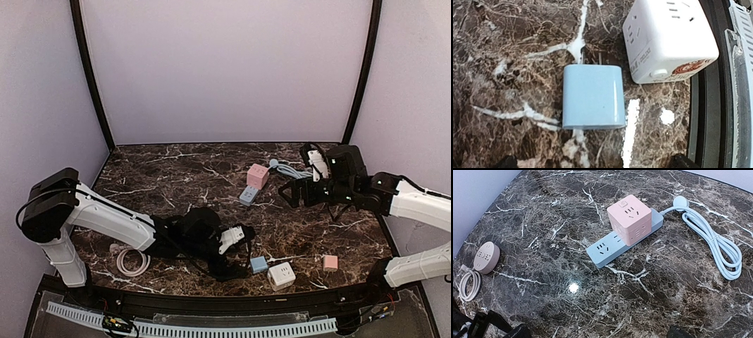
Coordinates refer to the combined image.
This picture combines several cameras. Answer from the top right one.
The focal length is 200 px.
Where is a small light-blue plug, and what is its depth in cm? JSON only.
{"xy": [592, 97], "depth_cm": 12.8}
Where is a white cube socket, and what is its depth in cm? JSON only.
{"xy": [669, 36], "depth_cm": 12.2}
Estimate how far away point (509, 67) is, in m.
0.155
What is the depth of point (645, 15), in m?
0.132
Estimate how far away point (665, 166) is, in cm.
13.9
